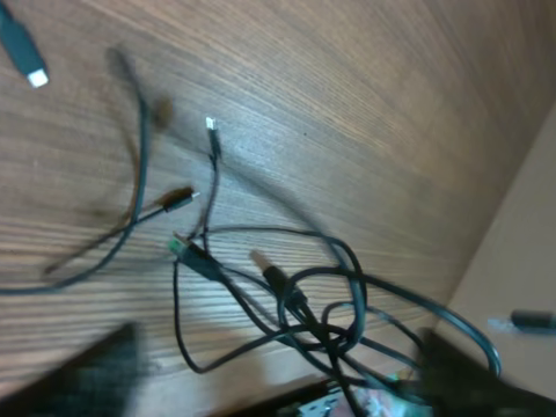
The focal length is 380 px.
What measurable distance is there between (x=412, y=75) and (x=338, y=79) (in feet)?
0.398

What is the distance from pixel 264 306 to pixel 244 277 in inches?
2.31

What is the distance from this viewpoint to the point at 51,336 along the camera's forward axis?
0.258 metres

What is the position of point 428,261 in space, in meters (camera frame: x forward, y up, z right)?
(0.666, -0.094, 0.268)

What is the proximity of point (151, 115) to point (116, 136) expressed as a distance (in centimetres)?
2.5

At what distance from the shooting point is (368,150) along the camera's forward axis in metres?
0.410

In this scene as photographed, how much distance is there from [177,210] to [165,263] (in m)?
0.045

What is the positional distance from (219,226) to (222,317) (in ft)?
0.342

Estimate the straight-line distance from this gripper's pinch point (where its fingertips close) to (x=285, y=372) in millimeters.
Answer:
438

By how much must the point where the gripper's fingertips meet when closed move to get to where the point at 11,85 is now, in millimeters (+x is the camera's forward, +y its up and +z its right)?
(93, 96, -134)

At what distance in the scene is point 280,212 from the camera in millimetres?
359

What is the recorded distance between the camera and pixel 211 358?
382mm

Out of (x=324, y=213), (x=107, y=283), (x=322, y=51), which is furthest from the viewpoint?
(x=324, y=213)

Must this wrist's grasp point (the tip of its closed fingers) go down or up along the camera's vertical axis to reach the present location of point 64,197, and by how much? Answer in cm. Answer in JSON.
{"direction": "up", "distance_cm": 4.1}

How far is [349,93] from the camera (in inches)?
13.90

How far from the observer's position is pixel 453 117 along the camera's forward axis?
1.662 feet

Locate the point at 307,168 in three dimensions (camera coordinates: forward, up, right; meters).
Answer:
(0.357, 0.038, 0.028)

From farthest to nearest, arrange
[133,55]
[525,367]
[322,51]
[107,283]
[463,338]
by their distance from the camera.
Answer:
[463,338]
[525,367]
[322,51]
[107,283]
[133,55]

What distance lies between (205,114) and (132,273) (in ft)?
0.424

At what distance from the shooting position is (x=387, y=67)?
14.67 inches

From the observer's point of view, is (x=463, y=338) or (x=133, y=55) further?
(x=463, y=338)

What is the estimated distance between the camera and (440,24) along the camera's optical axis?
1.318 ft

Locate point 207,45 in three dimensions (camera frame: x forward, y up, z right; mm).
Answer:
(246, 106, -46)

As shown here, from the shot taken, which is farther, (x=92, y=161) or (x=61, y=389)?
(x=92, y=161)

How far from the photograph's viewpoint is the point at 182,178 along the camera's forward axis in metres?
0.274

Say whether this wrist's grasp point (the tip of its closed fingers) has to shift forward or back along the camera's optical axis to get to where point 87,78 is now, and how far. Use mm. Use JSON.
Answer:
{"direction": "forward", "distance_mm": 113}

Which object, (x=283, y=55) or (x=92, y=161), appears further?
(x=283, y=55)
